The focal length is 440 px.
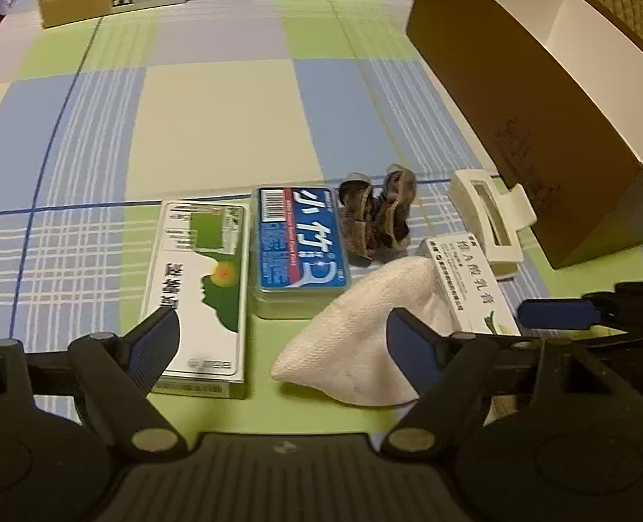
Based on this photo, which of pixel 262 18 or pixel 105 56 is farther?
pixel 262 18

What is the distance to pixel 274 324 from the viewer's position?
0.837 ft

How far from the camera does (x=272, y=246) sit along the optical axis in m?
0.249

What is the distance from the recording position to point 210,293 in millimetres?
226

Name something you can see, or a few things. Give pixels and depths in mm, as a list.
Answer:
- green-and-white flat box [202,288]: 227 mm
- dark scrunchie [376,217]: 266 mm
- blue tin [299,250]: 250 mm
- folded white cloth [361,335]: 196 mm
- brown storage box [561,141]: 280 mm

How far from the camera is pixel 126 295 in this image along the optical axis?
0.811ft

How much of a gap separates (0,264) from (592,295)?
0.372 metres

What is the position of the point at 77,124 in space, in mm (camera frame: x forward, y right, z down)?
(313, -203, -111)

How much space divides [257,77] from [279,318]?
0.242 m

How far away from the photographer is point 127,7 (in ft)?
1.355

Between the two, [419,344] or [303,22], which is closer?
[419,344]

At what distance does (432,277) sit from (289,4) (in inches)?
16.74

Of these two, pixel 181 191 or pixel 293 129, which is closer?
pixel 181 191

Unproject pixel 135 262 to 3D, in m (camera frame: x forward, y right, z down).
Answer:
(0.260, -0.117, 0.003)

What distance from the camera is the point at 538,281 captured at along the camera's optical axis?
304 millimetres

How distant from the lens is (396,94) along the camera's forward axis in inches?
15.74

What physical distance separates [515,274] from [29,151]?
38.6 centimetres

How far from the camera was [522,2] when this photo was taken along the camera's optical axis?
458 millimetres
